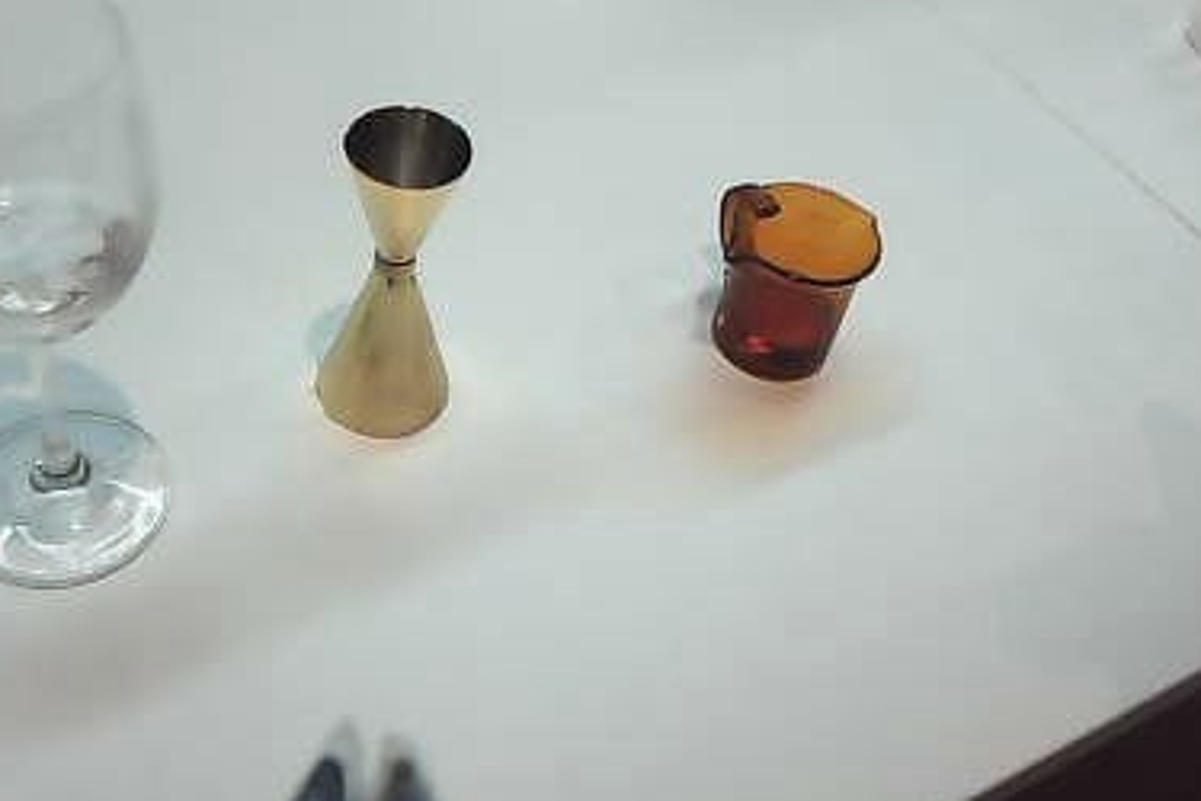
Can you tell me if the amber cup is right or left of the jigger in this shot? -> right
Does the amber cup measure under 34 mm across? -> nope
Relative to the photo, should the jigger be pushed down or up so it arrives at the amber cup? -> up
